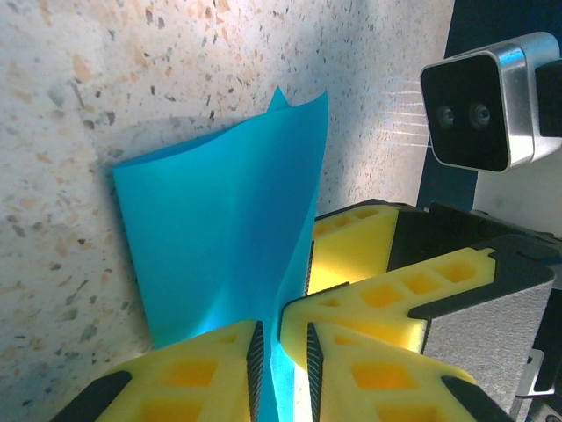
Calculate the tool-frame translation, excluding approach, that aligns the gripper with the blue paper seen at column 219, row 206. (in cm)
left by 1.8 centimetres, up by 3.1 centimetres
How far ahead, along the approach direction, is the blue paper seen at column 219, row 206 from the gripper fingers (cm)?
about 1.7 centimetres
